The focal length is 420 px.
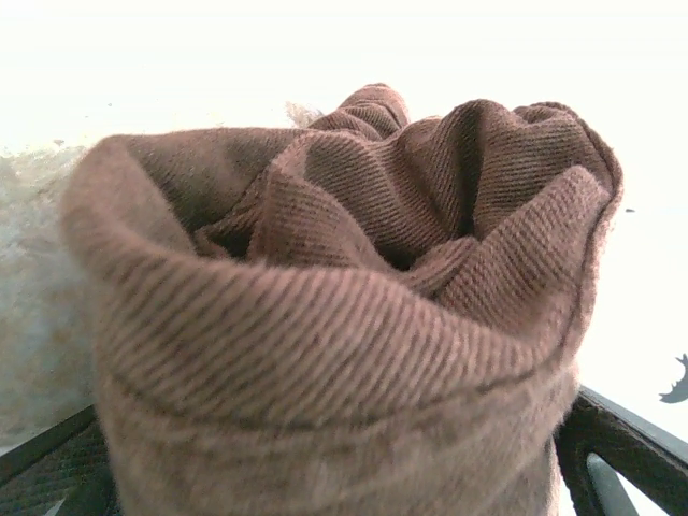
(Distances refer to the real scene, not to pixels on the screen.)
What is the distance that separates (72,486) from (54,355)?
0.079 ft

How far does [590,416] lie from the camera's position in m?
0.079

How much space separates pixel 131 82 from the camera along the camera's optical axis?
9.4 centimetres

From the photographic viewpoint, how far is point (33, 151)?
76 millimetres

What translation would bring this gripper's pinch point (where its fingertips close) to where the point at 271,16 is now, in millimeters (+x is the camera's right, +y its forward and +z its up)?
(-27, 50, 119)

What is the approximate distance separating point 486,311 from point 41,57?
91 millimetres

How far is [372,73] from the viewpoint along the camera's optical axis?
24.2cm

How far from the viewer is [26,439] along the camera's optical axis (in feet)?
0.249

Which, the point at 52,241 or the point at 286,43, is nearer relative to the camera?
the point at 52,241

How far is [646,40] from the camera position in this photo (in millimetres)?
384

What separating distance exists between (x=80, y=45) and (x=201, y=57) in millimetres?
37

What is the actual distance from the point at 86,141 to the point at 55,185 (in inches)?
0.46

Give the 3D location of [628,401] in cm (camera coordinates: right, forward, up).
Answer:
(44.2, 64.5, -21.6)

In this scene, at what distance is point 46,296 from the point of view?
0.078 meters

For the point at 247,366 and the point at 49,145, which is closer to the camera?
the point at 247,366

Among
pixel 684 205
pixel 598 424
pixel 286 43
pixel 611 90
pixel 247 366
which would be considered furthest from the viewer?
pixel 684 205

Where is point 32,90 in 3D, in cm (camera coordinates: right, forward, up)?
(-5.6, 7.5, 3.1)

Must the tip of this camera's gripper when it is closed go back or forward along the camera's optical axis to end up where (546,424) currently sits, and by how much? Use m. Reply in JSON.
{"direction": "back", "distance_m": 0.031}

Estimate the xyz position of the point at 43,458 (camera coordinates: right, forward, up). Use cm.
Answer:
(-4.6, 6.5, -3.1)

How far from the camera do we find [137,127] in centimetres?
9.6

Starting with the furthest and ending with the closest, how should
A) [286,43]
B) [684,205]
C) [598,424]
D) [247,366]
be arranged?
[684,205]
[286,43]
[598,424]
[247,366]

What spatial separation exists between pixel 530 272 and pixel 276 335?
0.134 feet

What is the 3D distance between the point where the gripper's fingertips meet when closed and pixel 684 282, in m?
0.783

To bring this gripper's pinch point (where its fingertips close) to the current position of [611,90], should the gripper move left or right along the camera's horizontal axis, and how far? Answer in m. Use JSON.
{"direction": "right", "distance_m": 0.288}

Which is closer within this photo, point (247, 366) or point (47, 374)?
point (247, 366)

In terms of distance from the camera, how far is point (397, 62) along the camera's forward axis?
11.29 inches
